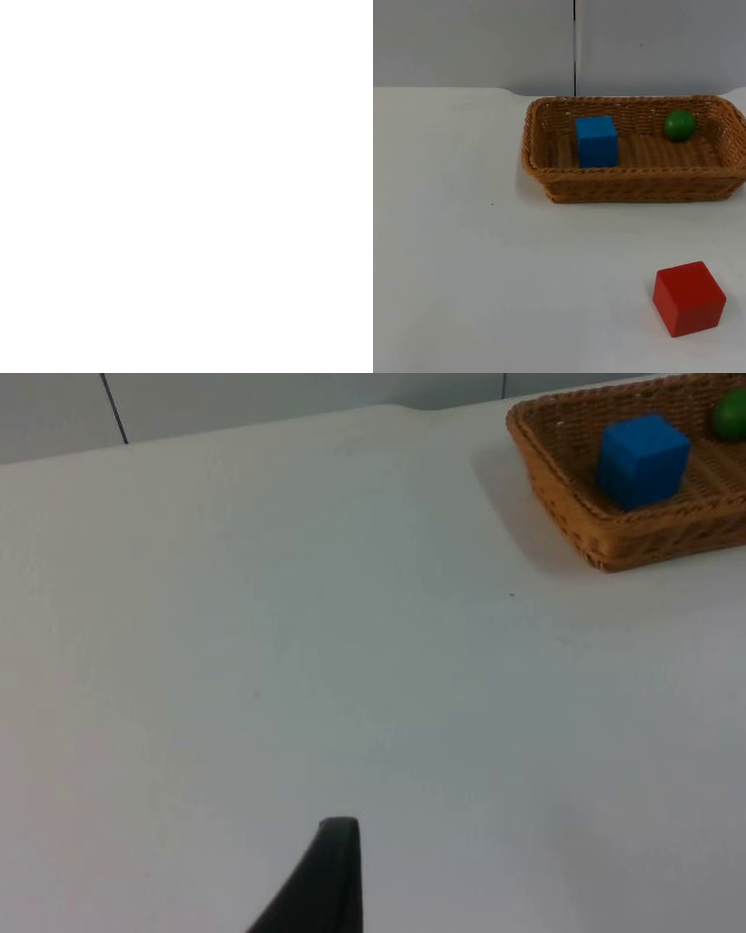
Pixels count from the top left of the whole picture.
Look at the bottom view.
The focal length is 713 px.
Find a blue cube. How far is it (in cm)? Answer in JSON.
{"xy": [642, 459], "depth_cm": 56.1}
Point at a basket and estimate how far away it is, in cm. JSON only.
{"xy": [606, 536], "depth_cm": 52.3}
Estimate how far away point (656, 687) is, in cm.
49.5
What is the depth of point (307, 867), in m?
0.095
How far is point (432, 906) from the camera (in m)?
0.400
